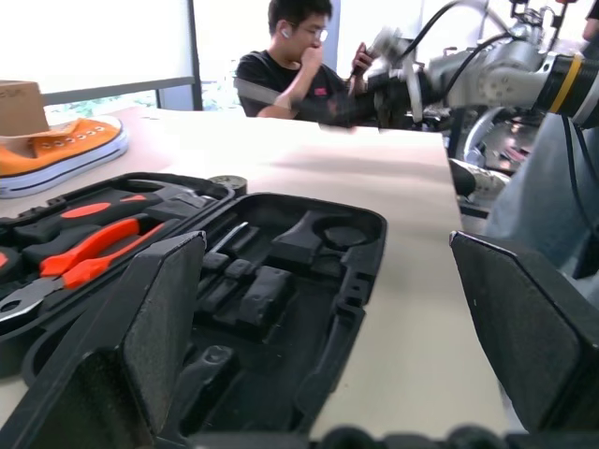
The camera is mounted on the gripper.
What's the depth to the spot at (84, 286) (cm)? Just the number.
21.1
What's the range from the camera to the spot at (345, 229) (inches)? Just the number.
12.4
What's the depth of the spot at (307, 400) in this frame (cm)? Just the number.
15.3
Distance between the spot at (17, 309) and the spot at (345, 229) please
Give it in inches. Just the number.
9.0
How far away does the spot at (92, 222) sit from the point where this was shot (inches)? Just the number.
11.6
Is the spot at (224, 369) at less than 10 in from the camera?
yes
